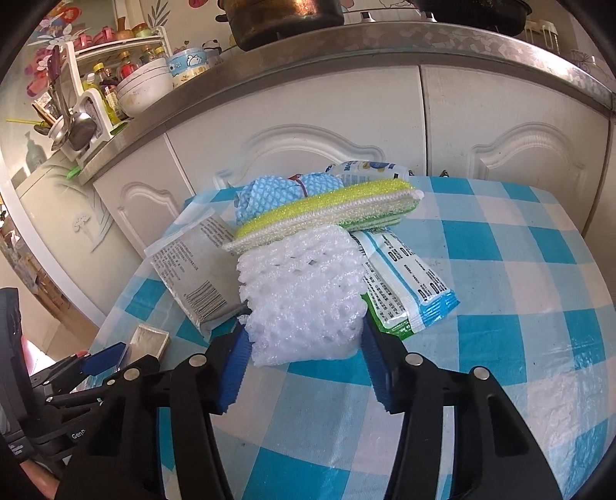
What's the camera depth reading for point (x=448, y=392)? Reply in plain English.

About 6.2 cm.

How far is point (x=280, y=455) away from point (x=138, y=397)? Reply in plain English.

9.8 cm or so.

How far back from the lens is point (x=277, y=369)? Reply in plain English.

Point (x=277, y=369) sits about 14.8 cm away.

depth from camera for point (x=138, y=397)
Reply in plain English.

About 5.1 cm from the camera.

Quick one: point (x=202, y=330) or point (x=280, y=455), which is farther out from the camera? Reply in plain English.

My answer is point (x=202, y=330).

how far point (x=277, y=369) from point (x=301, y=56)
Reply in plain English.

Estimated: 30.9 cm.

